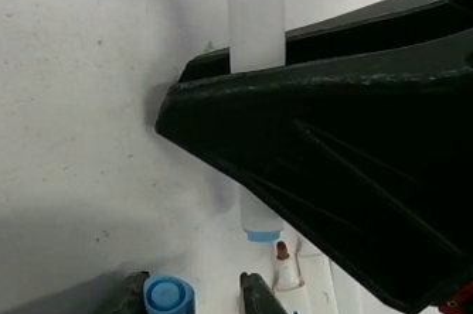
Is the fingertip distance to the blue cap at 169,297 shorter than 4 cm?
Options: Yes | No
Yes
